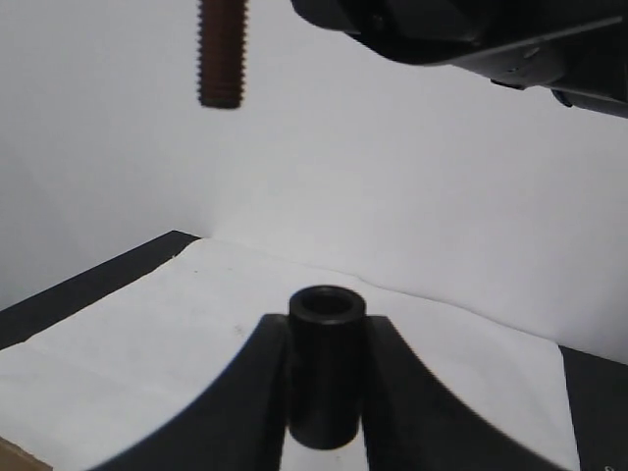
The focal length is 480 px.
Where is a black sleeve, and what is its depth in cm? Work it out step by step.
Pixel: (326, 377)
Edge pixels: (327, 285), (329, 449)
Size in the image = sqrt((329 - 327)^2 + (449 - 285)^2) = 164 px
Real size: about 3.6 cm
Depth = focal length * real size / size in the image = 480 * 3.6 / 164 = 10.5 cm
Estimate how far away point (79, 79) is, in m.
0.83
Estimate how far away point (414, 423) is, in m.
0.07
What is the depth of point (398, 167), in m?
0.68
